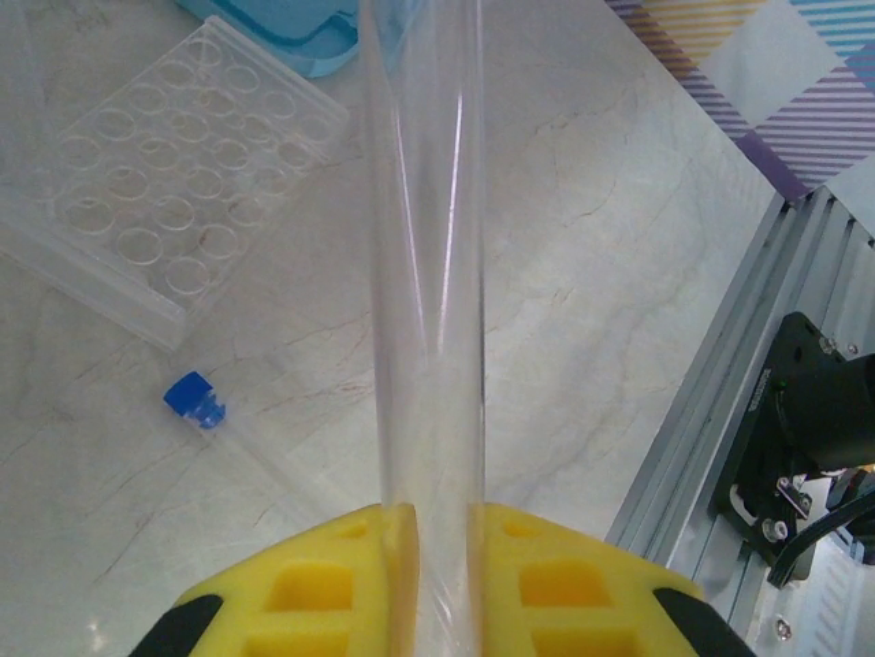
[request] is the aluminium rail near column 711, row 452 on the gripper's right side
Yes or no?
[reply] Yes.
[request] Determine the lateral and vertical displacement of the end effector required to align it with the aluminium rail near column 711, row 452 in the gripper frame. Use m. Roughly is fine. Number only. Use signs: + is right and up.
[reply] 0.17, -0.14
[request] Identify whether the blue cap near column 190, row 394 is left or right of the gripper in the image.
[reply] left
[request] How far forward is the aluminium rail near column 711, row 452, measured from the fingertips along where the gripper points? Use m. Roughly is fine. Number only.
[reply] 0.19
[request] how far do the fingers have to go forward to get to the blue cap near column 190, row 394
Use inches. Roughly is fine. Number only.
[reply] 4
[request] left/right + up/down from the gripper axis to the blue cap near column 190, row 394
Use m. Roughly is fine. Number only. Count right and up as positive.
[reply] -0.09, -0.04
